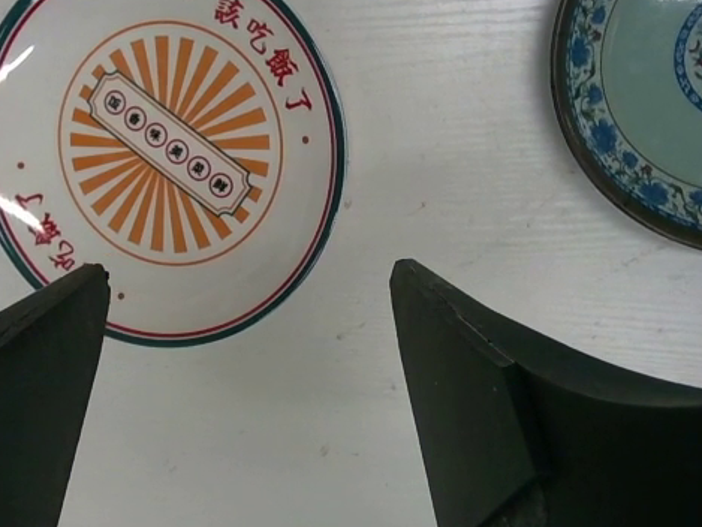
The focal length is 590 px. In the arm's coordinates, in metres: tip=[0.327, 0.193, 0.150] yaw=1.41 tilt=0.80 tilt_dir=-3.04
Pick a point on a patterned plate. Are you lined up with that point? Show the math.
Patterned plate: at (650, 27)
Going straight down, the gripper lands at: (321, 216)
Offset right in the picture ≈ 0.123 m
Offset up in the picture ≈ 0.073 m
Picture right, in the arm's axes = (cos(yaw), sin(yaw)) = (cos(1.41), sin(1.41)) = (0.160, 0.987)
Picture up, in the arm's axes = (-sin(yaw), cos(yaw)) = (-0.987, 0.160)
Move = offset right × picture right + offset up × picture up = 0.123 × (0.160, 0.987) + 0.073 × (-0.987, 0.160) = (-0.052, 0.133) m
Target = tip + move = (0.327, 0.193) + (-0.052, 0.133) = (0.275, 0.326) m
Distance to move = √((-0.052)² + 0.133²) = 0.143 m
Lined up (within 0.02 m)? 0.143 ≥ 0.02, so no
